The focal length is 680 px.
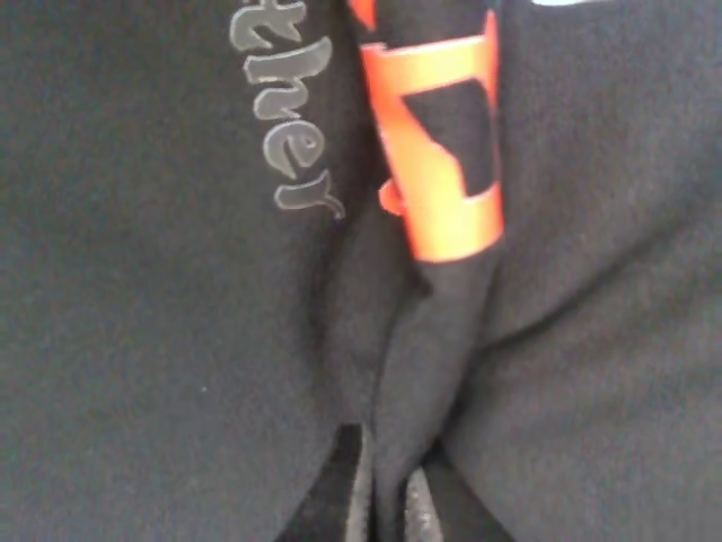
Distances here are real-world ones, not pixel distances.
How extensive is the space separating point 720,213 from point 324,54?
0.066 metres

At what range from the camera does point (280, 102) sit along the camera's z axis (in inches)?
4.20

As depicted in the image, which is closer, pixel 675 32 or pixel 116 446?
pixel 675 32

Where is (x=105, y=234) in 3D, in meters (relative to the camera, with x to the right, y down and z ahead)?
(-0.043, -0.007, 0.117)

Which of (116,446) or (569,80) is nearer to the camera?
(569,80)

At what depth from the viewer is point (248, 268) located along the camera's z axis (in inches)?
4.62

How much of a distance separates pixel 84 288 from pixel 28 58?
3.9 cm

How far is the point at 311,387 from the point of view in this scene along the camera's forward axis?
124mm

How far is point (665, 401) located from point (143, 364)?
0.298 feet

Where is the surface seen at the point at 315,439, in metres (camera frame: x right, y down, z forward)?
(-0.008, 0.030, 0.127)

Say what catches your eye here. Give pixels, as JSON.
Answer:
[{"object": "red character", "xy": [446, 192]}]

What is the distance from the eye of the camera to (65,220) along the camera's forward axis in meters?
0.116

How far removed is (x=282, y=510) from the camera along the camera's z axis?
13.0 cm

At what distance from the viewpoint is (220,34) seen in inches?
4.08

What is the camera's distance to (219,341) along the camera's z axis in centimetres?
12.3

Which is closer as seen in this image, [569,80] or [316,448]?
[569,80]

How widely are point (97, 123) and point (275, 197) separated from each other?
30 mm

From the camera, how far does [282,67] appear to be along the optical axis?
0.105 m
